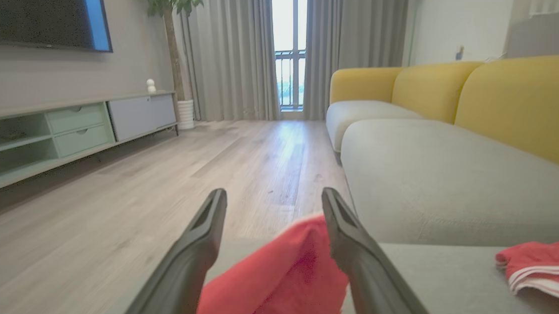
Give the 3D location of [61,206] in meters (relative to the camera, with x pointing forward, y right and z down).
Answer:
(1.228, -1.174, 0.261)

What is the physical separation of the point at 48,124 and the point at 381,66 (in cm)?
341.6

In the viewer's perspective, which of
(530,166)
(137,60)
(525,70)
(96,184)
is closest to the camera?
(530,166)

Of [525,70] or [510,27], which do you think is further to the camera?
[510,27]

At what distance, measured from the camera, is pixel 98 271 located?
0.779m

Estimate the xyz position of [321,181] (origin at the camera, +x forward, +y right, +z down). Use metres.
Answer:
(1.475, 0.251, 0.151)

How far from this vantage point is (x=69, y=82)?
1843 millimetres

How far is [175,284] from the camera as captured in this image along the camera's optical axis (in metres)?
0.061

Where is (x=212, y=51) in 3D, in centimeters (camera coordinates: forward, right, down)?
(347.0, -92.6, -146.5)

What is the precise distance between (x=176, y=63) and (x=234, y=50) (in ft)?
2.933

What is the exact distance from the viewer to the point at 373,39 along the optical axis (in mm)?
3189

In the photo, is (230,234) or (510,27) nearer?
(230,234)

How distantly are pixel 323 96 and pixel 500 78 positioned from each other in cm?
246.3

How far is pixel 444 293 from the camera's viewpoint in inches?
9.91

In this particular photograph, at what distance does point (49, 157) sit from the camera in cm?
143.5

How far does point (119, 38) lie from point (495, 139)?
2989 millimetres

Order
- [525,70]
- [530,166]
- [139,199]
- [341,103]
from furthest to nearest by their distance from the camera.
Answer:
[341,103]
[139,199]
[525,70]
[530,166]

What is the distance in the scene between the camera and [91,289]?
2.319ft

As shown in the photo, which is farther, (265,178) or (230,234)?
(265,178)

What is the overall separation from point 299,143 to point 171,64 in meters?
1.842

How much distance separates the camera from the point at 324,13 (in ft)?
10.445

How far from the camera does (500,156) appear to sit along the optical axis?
746 mm

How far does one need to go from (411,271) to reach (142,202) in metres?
1.312
